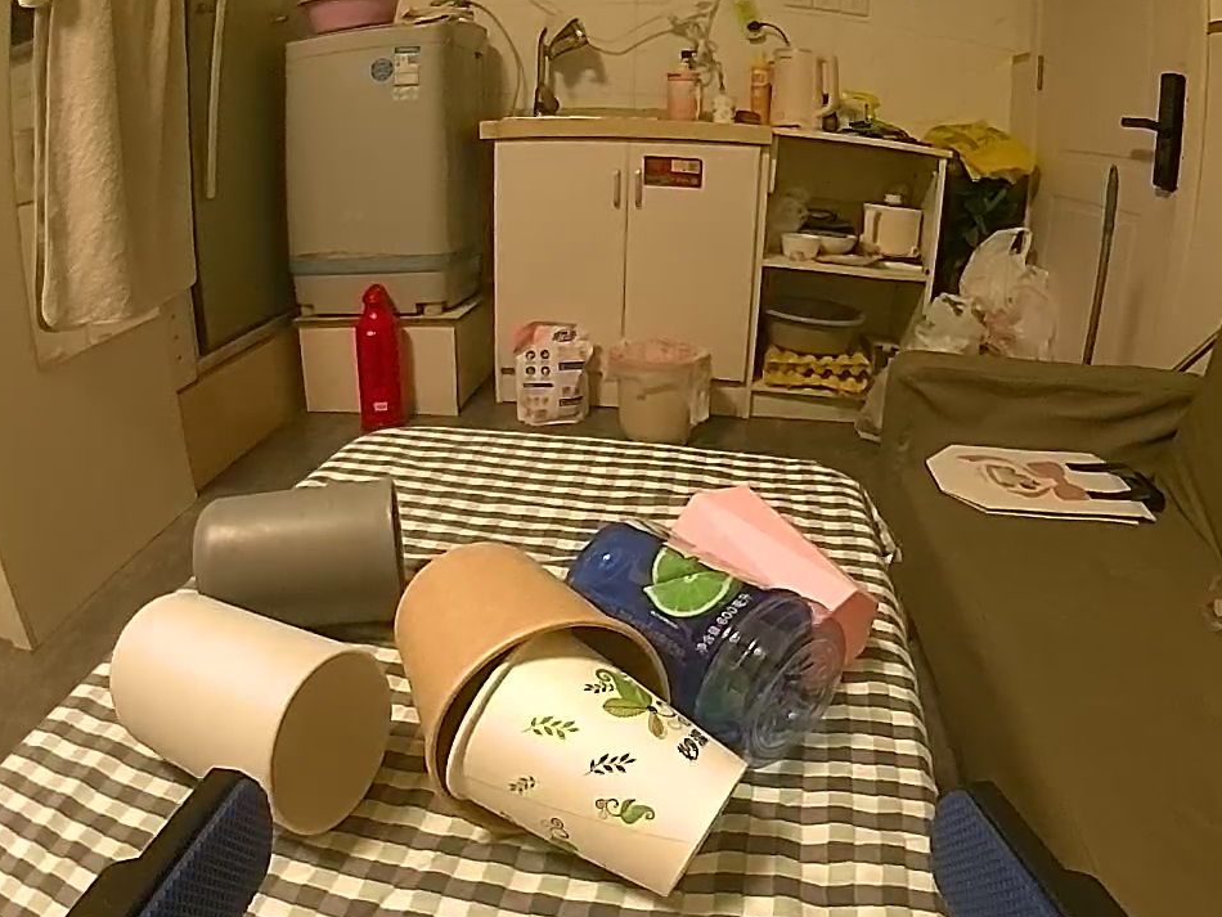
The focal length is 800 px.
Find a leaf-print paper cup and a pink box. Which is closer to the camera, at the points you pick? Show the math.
Leaf-print paper cup: at (566, 745), depth ≈ 23.5 cm
Pink box: at (731, 530), depth ≈ 36.7 cm
Comparison: 23.5 < 36.7
Closer: leaf-print paper cup
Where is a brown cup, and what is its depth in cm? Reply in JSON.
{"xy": [480, 599], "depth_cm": 27.4}
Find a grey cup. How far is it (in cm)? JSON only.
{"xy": [301, 553], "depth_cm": 35.1}
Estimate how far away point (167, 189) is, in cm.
132.2
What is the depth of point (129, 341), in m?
1.353
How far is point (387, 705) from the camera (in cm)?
29.0
